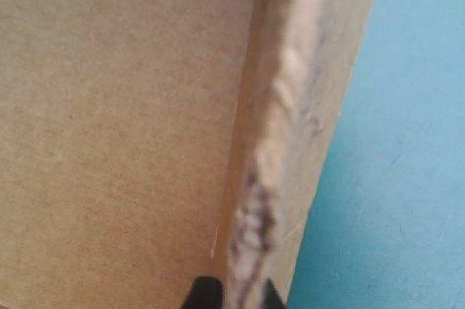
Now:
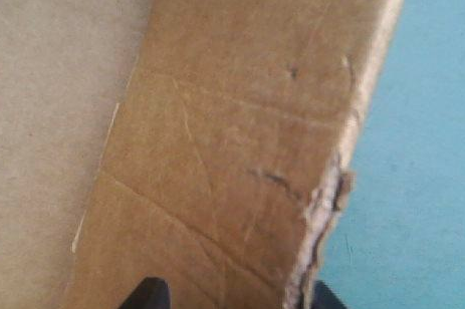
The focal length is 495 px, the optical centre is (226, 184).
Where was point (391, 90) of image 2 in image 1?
[435, 129]
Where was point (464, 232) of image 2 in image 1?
out of view
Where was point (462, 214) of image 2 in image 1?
out of view
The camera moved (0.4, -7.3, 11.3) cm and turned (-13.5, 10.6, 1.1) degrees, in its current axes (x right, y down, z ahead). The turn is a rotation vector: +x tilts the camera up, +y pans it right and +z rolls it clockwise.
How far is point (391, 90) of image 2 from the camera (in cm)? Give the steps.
Same point in image 1: (435, 129)
Lens distortion: small
Without the rotation = (435, 129) rotated by (13.5, -10.6, -1.1) degrees = (340, 9)
Disparity in y = 9 - 90 = -81 px
Pixels from centre = 9 - 184 = -175 px
Depth = (focal length · move down - pixels from centre · move ahead) / disparity = (495 · (-7.3) - (-175) · 11.3) / (-81) = (-3613.5 - (-1977.5)) / (-81) = -1636 / (-81) = 20.2 cm
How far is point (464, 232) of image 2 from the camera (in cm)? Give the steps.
Same point in image 1: out of view, so can't triangulate
Estimated depth ≈ 20.9 cm
